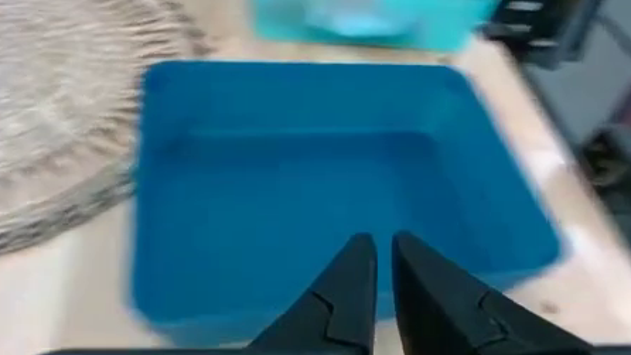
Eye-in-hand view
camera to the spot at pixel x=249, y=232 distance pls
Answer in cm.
32.7 cm

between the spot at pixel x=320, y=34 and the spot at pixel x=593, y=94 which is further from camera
The spot at pixel x=593, y=94

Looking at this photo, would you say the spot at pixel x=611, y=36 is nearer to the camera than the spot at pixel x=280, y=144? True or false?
False

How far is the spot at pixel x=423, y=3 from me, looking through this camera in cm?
45.4 cm

